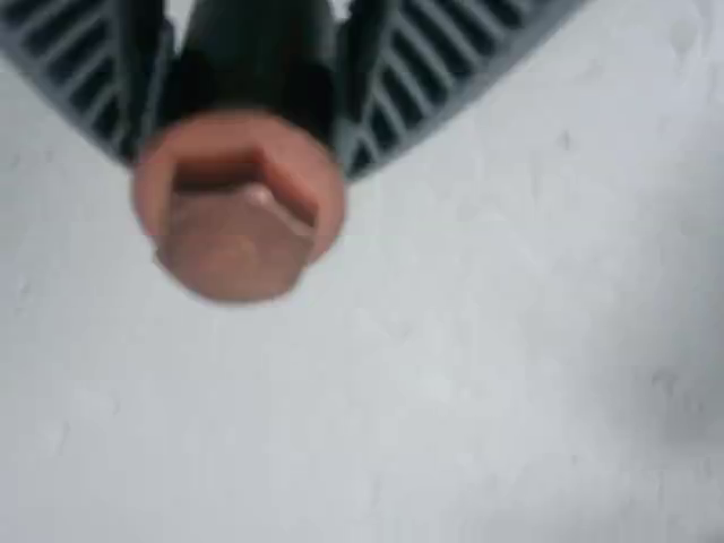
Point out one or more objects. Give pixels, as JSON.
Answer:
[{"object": "black sleeve", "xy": [259, 51]}]

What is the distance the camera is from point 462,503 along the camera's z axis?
23.9 cm

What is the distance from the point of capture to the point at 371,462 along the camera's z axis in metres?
0.247

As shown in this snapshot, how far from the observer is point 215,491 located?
245mm

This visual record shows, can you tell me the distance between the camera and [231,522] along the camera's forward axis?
9.43 inches

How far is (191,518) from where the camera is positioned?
24.1cm

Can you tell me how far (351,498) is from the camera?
0.242 m

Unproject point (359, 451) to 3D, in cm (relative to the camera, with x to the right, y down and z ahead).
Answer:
(0.2, 9.1, 24.9)

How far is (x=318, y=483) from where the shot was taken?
0.244 m

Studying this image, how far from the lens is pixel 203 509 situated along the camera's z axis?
242mm

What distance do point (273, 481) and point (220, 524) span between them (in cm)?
3.0

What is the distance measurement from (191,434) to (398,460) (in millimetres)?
102

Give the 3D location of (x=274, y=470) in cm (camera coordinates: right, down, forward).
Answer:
(-3.9, 9.9, 24.7)
